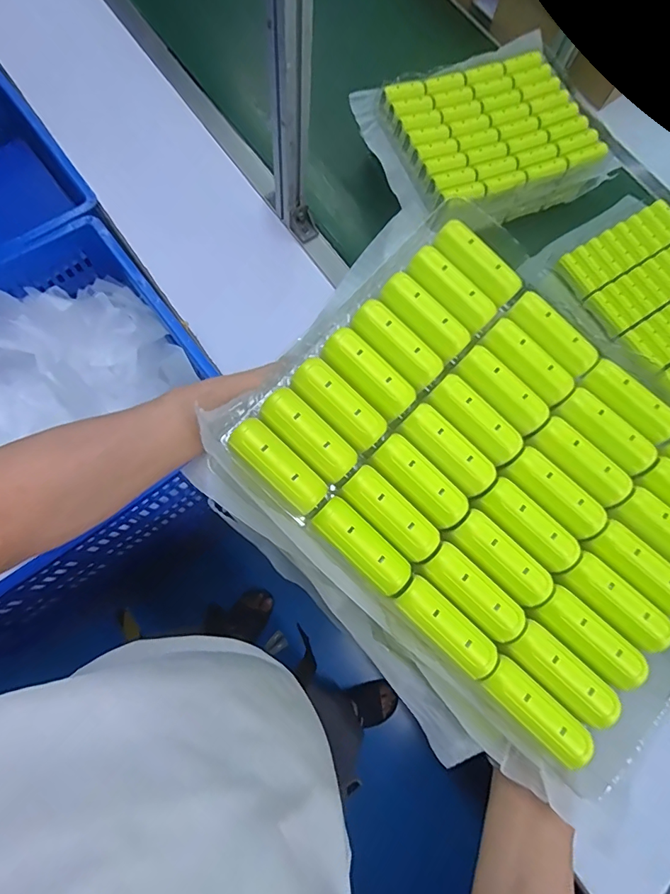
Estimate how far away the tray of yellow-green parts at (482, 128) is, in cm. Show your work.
Edge pixels: (388, 182), (586, 116)
Physical span ≈ 37.7 cm
Span in pixels = √((586 − 388)² + (182 − 116)²) = 209 px
Focal length ≈ 450 px
Depth = focal length × physical span / span in pixels = 450 × 37.7 / 209 = 81.2 cm
